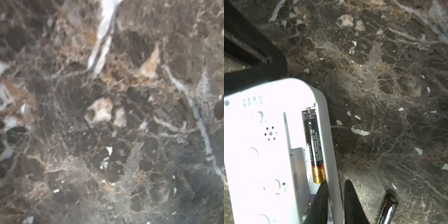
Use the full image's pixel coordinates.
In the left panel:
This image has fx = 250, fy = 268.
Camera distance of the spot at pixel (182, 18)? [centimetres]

around 15.6cm

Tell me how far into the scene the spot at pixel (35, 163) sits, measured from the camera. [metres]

around 0.106m

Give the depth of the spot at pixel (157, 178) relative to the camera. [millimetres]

around 180mm

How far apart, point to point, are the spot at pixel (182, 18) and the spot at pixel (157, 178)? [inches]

around 3.4in

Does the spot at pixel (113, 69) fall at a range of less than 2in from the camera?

no

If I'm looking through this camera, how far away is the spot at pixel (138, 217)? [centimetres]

around 17.6cm

